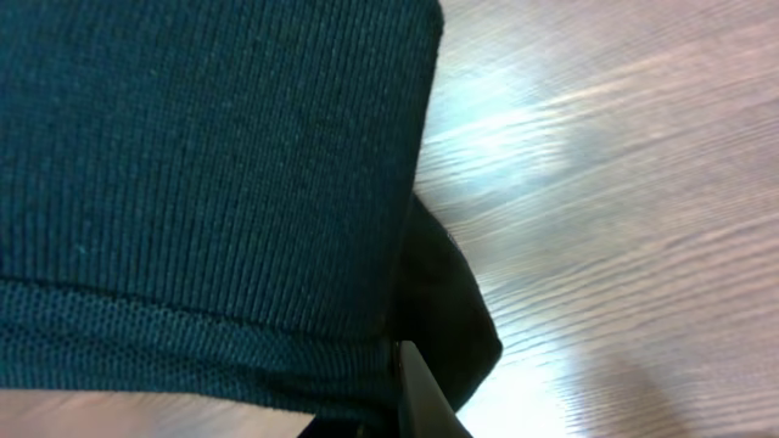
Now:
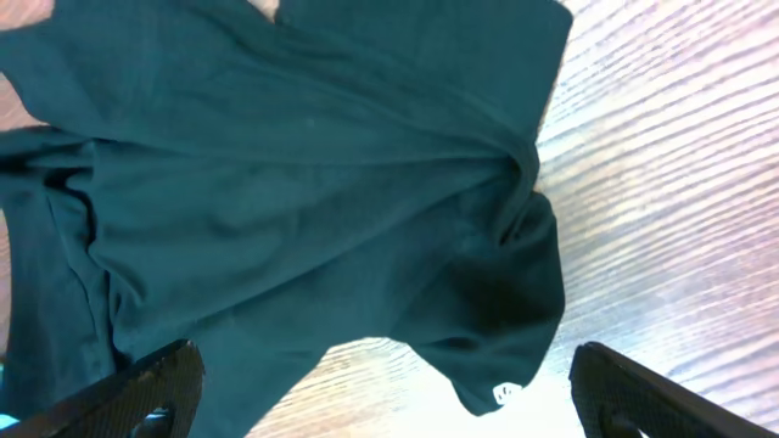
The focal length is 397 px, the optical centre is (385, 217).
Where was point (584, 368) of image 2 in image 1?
on the gripper
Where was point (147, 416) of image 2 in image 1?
on the gripper
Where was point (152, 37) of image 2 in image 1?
out of view
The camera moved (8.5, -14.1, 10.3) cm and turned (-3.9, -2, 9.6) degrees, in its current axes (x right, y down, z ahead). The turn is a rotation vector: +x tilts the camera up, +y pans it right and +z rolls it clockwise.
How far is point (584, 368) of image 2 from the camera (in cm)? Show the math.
Same point in image 1: it moves with the camera, so can't triangulate
Depth by eye: about 9.0 cm
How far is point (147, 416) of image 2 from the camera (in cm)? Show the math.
Same point in image 1: it moves with the camera, so can't triangulate
Depth by eye: about 7.6 cm
